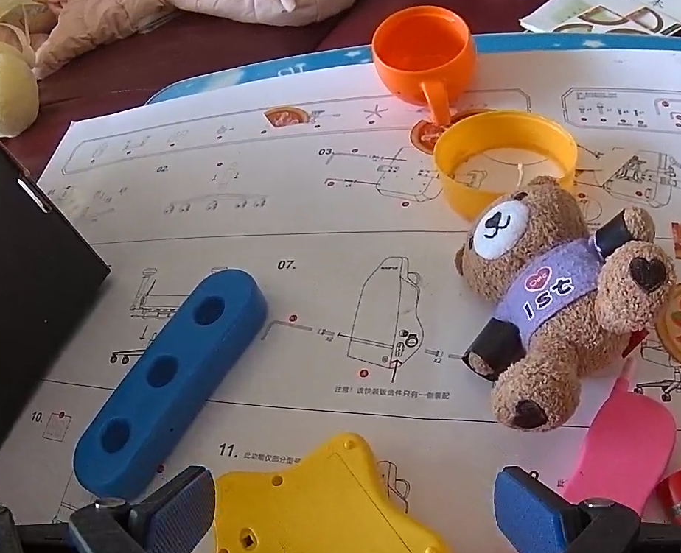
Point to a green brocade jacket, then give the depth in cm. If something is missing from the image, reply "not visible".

not visible

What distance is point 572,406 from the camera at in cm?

17.6 cm

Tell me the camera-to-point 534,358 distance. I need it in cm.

18.6 cm

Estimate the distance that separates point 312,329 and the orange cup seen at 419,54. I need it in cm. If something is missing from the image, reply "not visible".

21.5 cm

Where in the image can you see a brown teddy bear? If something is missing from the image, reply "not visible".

556,299

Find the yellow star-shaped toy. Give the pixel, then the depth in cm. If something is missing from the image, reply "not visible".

328,539, 17.5 cm

